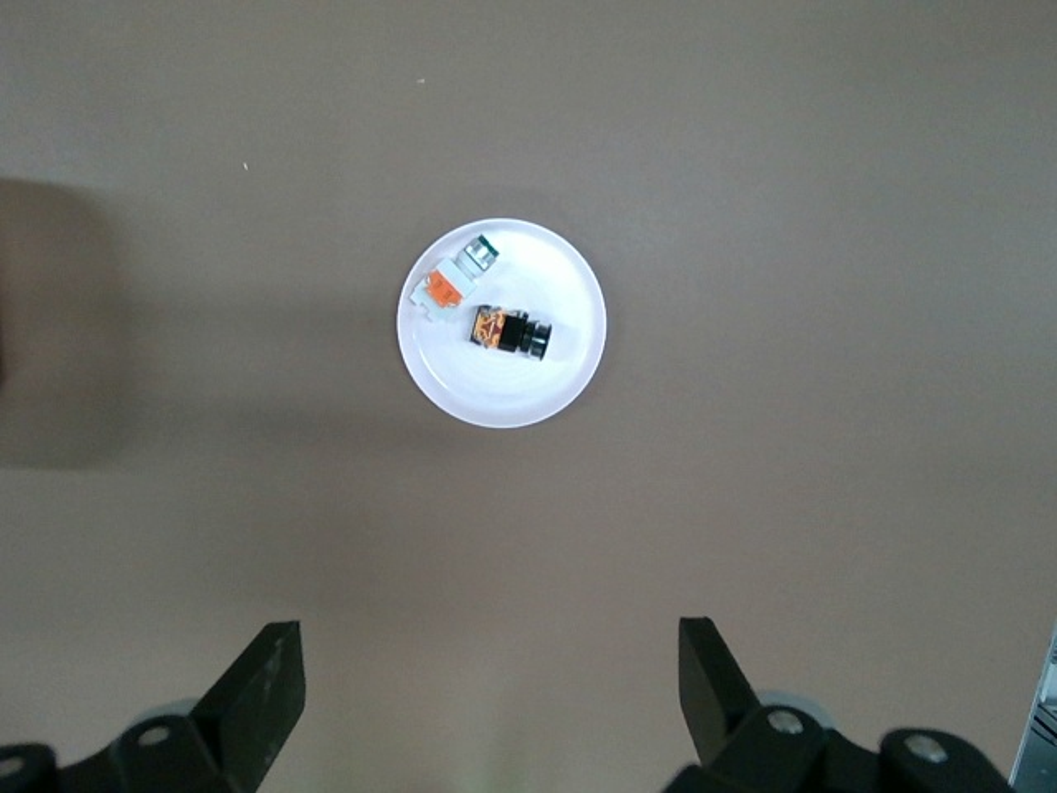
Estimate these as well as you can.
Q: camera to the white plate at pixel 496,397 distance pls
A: Approximately 589 mm.
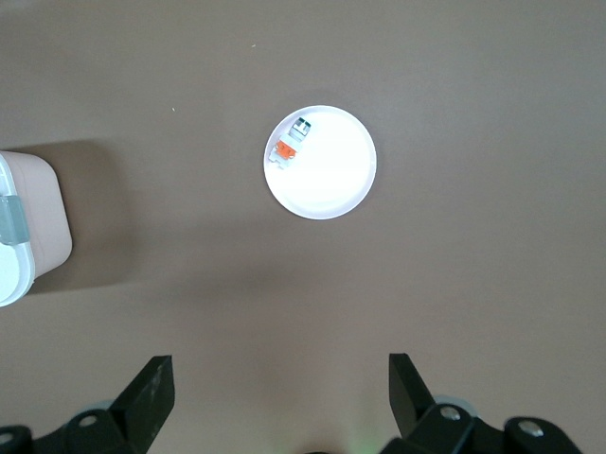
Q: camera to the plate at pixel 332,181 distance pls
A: Approximately 614 mm.
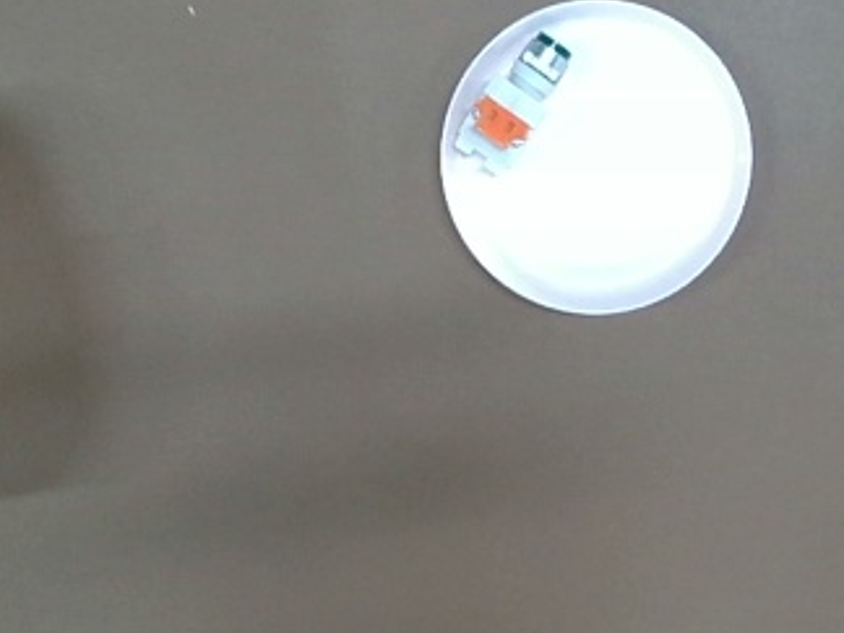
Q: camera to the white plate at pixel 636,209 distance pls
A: Approximately 612 mm.
